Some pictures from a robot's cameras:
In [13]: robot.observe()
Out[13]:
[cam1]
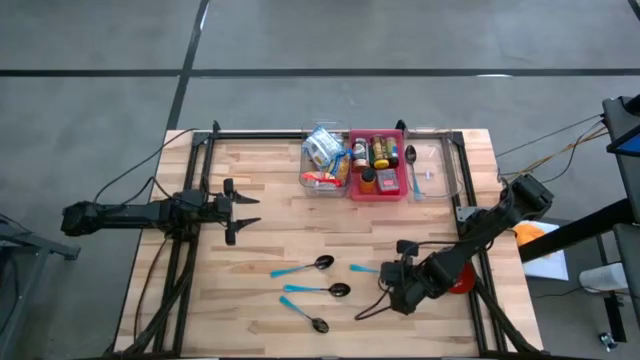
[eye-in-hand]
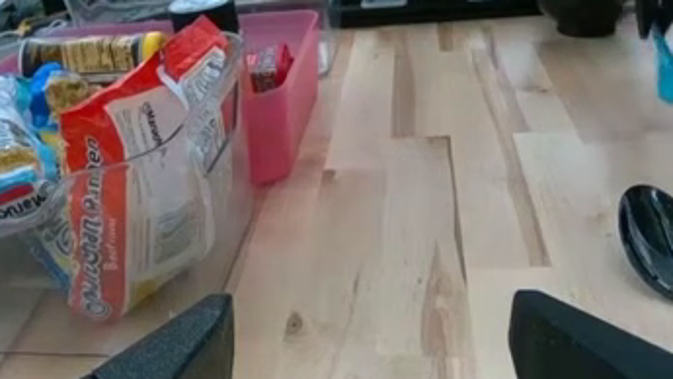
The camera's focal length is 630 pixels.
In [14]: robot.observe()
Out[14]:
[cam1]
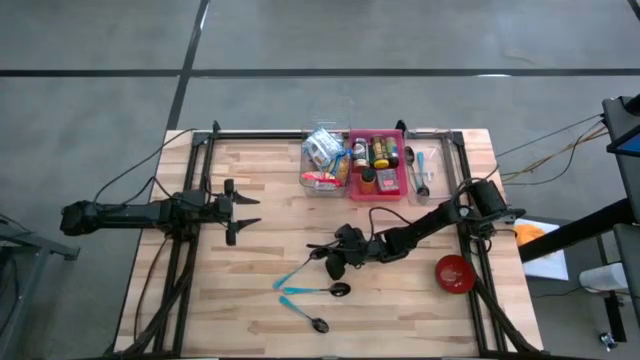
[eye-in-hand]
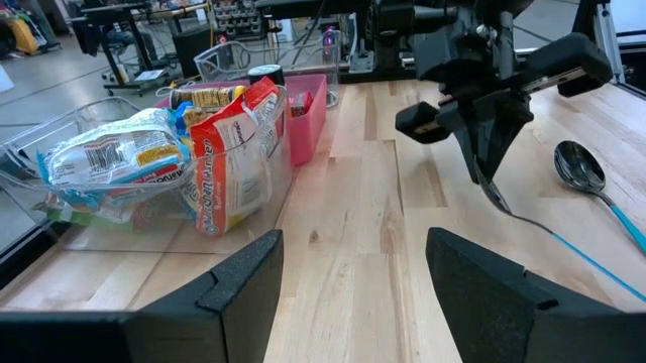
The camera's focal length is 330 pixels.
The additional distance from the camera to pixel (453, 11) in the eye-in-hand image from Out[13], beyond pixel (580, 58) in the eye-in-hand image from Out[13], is 11.7 cm.
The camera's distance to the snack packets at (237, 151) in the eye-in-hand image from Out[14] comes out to 26.2 cm.
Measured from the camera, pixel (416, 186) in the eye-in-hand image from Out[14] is 35.6 cm away.
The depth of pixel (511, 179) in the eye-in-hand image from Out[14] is 34.7 cm.
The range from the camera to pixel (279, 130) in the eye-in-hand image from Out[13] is 41.4 cm.
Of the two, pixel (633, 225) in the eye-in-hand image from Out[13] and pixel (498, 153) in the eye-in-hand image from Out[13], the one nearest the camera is pixel (633, 225) in the eye-in-hand image from Out[13].
